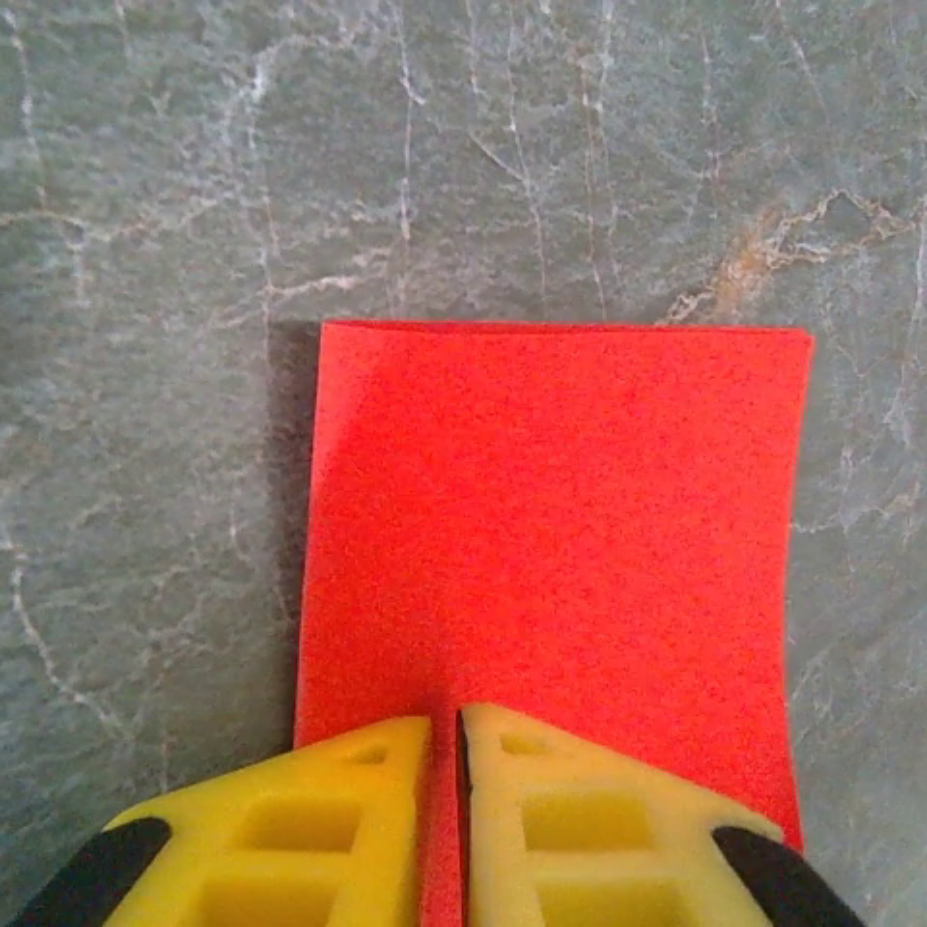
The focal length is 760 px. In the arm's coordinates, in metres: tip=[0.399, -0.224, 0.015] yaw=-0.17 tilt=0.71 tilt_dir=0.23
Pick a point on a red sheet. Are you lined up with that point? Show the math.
Red sheet: pixel (549, 522)
Going straight down, the gripper lands at: (429, 744)
Offset right in the picture ≈ 0.020 m
Offset up in the picture ≈ 0.026 m
Picture right, in the arm's axes = (cos(yaw), sin(yaw)) = (cos(-0.17), sin(-0.17)) = (0.986, -0.169)
Picture up, in the arm's axes = (-sin(yaw), cos(yaw)) = (0.169, 0.986)
Move = offset right * picture right + offset up * picture up = 0.020 * (0.986, -0.169) + 0.026 * (0.169, 0.986) = (0.024, 0.022) m
Goal = tip + move = (0.399, -0.224) + (0.024, 0.022) = (0.423, -0.202) m
Length of the move = sqrt(0.024^2 + 0.022^2) = 0.033 m
Lined up (within 0.02 m)? 0.033 >= 0.02, so no
